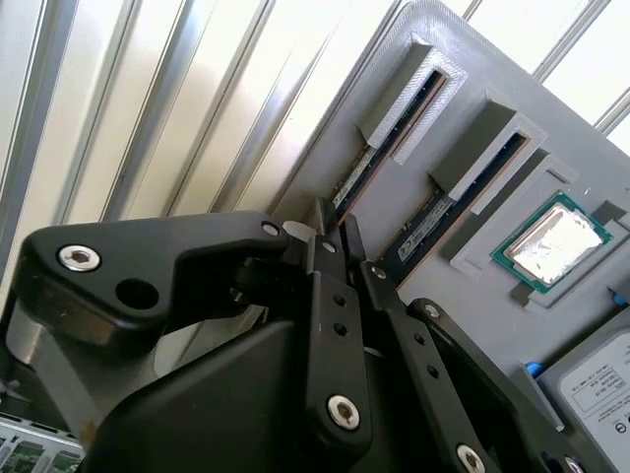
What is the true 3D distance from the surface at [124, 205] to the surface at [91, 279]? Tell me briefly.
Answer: The surface at [124, 205] and the surface at [91, 279] are 11.6 cm apart.
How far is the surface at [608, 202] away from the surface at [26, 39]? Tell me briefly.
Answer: As the crow flies, the surface at [608, 202] to the surface at [26, 39] is 23.9 cm.
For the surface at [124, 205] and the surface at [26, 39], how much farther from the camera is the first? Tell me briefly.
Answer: The range offset of the surface at [124, 205] beyond the surface at [26, 39] is 3.0 cm.
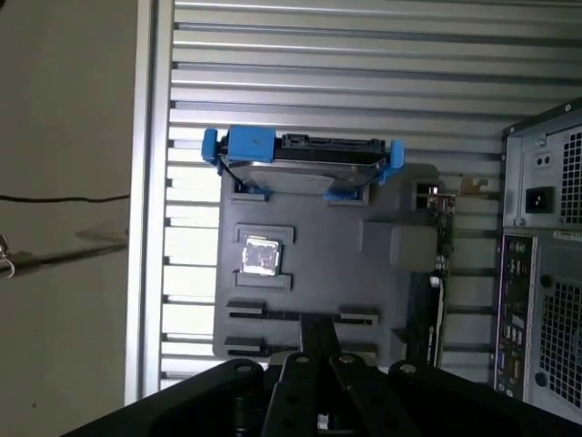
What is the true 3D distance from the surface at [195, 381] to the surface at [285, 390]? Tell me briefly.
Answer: The surface at [195, 381] and the surface at [285, 390] are 2.7 cm apart.
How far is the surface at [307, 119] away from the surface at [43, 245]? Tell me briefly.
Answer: As the crow flies, the surface at [307, 119] to the surface at [43, 245] is 117.2 cm.
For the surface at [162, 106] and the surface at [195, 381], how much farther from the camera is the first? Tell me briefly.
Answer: The range offset of the surface at [162, 106] beyond the surface at [195, 381] is 26.2 cm.
